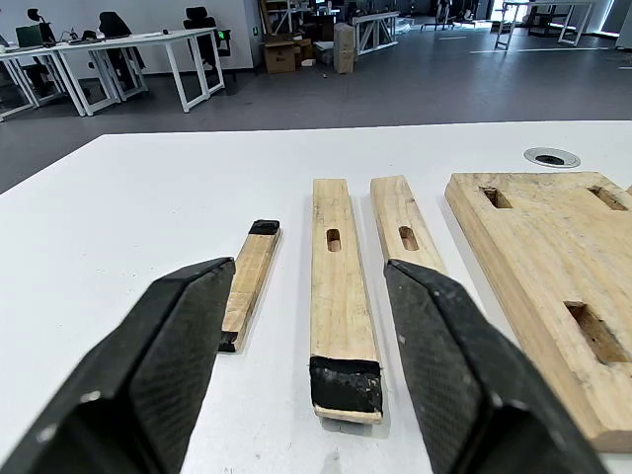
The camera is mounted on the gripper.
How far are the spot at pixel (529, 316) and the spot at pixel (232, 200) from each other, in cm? 28.9 cm
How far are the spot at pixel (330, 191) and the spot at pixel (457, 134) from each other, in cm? 26.1 cm
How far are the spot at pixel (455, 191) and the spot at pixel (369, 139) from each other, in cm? 20.0 cm
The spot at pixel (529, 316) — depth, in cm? 17.3 cm
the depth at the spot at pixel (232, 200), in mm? 337 mm
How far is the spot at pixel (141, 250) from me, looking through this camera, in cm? 27.8 cm
